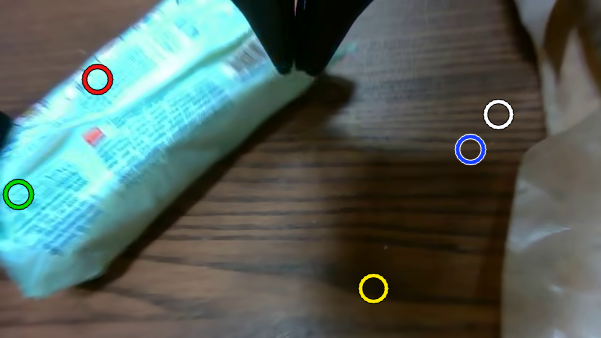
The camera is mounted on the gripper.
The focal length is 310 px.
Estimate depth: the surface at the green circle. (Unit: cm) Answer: Looks like 8.9 centimetres.
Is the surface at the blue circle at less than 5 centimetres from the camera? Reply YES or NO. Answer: NO.
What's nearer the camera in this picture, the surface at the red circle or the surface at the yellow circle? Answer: Pretty sure it's the surface at the yellow circle.
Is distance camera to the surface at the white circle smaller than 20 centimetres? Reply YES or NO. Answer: YES.
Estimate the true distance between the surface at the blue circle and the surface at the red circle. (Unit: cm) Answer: They're about 13.3 centimetres apart.
